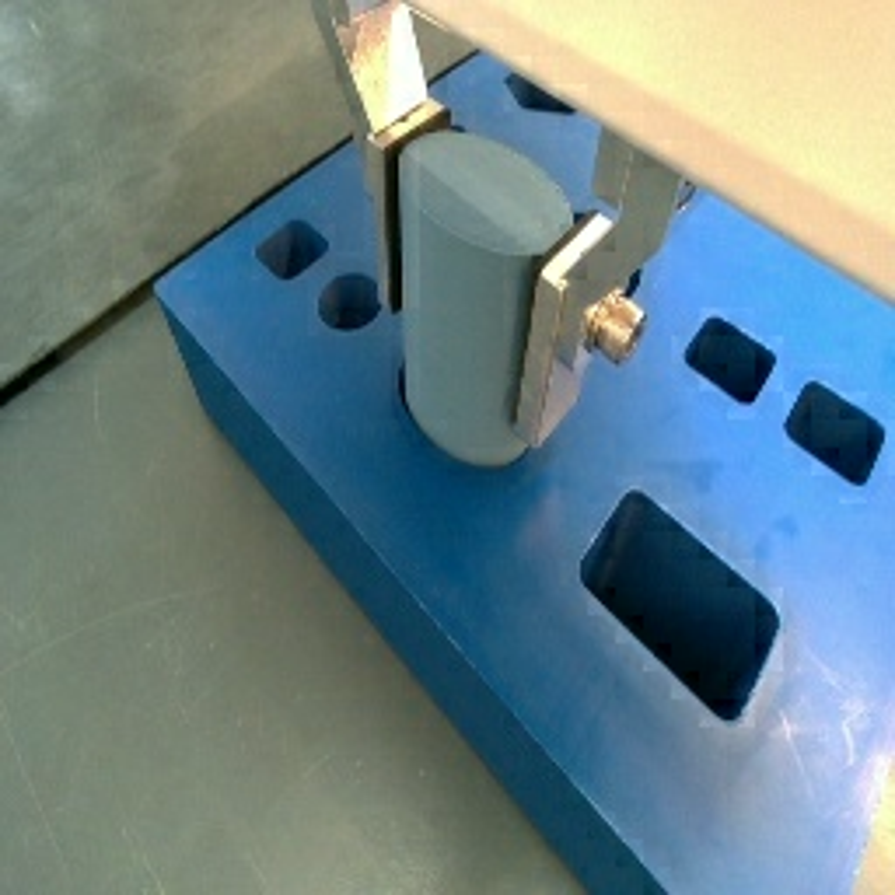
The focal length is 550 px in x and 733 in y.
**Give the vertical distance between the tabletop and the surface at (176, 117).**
3.9 centimetres.

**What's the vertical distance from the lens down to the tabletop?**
17.5 centimetres.

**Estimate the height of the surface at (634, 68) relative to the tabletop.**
14.2 centimetres.

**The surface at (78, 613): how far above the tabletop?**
0.0 centimetres.

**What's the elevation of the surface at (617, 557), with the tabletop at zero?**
2.4 centimetres.

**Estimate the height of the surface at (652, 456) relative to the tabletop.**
4.8 centimetres.

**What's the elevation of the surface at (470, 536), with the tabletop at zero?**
4.8 centimetres.

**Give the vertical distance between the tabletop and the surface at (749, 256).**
4.8 centimetres.

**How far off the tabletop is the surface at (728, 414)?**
4.8 centimetres.

